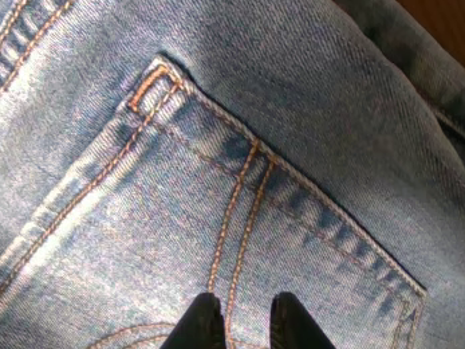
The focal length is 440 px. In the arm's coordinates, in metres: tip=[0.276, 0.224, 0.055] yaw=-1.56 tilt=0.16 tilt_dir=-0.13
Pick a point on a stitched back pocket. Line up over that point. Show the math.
Stitched back pocket: pixel (180, 215)
Spot straight below the gripper: (242, 252)
Gap right in the image: about -0.017 m
Gap up in the image: about 0.012 m
Image right, in the arm's axes = (cos(yaw), sin(yaw)) = (cos(-1.56), sin(-1.56)) = (0.011, -1.000)
Image up, in the arm's axes = (-sin(yaw), cos(yaw)) = (1.000, 0.011)
Move = gap right * image right + gap up * image up = -0.017 * (0.011, -1.000) + 0.012 * (1.000, 0.011) = (0.012, 0.017) m
Goal = tip + move = (0.276, 0.224) + (0.012, 0.017) = (0.288, 0.241) m
Distance to move = sqrt(0.012^2 + 0.017^2) = 0.021 m
Lined up to begin with (within 0.02 m)? 0.021 >= 0.02, so no
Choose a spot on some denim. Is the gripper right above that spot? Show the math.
Denim: pixel (146, 118)
Spot straight below the gripper: (242, 252)
Gap right in the image: about -0.024 m
Gap up in the image: about 0.039 m
Image right, in the arm's axes = (cos(yaw), sin(yaw)) = (cos(-1.56), sin(-1.56)) = (0.011, -1.000)
Image up, in the arm's axes = (-sin(yaw), cos(yaw)) = (1.000, 0.011)
Move = gap right * image right + gap up * image up = -0.024 * (0.011, -1.000) + 0.039 * (1.000, 0.011) = (0.039, 0.024) m
Goal = tip + move = (0.276, 0.224) + (0.039, 0.024) = (0.315, 0.248) m
Distance to move = sqrt(0.039^2 + 0.024^2) = 0.046 m
Lined up (within 0.02 m)? 0.046 >= 0.02, so no
